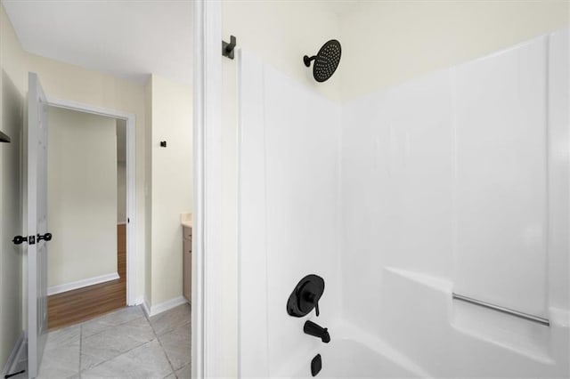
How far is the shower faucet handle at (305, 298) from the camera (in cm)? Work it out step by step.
Edge pixels: (305, 275), (305, 316)
Physical size: about 21.9 cm
Apparent size = 316 - 275 = 41 px
Focal length: about 230 px
Depth = focal length * physical size / apparent size = 230 * 21.9 / 41 = 122.9 cm
